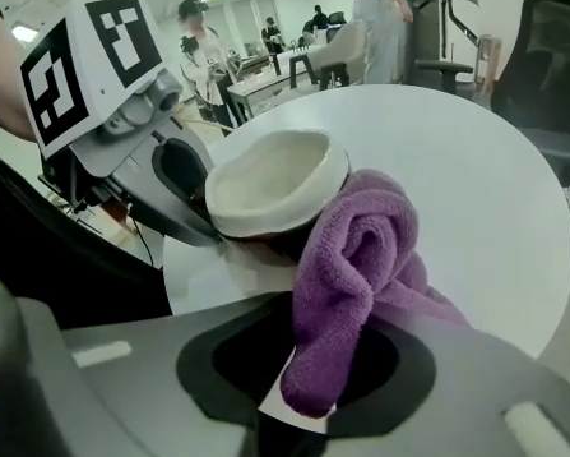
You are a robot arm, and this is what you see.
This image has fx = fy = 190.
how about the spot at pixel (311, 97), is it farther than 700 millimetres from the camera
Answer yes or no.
no
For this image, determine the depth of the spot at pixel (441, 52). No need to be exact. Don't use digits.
nine hundred twenty millimetres
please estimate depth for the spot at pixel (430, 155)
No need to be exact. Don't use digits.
one hundred seventy-eight millimetres
